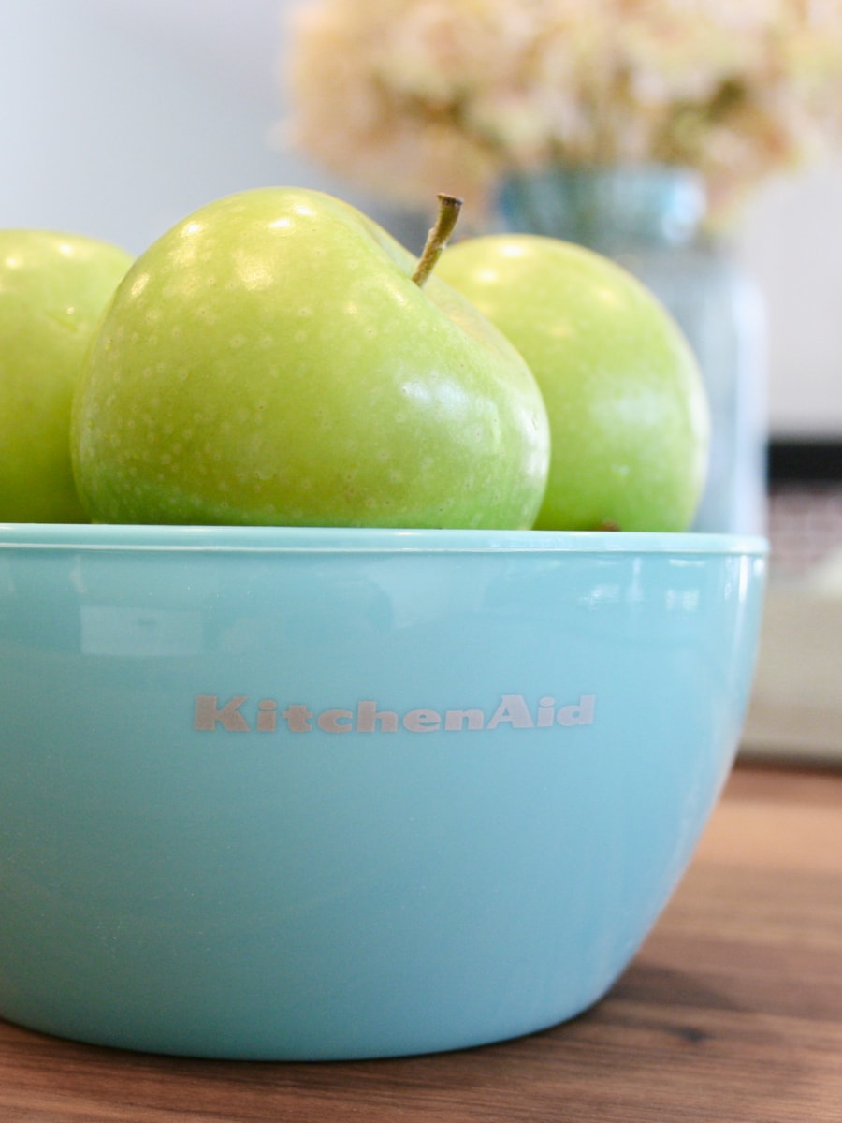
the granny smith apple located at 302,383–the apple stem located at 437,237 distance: 46 millimeters
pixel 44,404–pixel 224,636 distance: 74 millimeters
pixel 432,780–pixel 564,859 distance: 30 millimeters
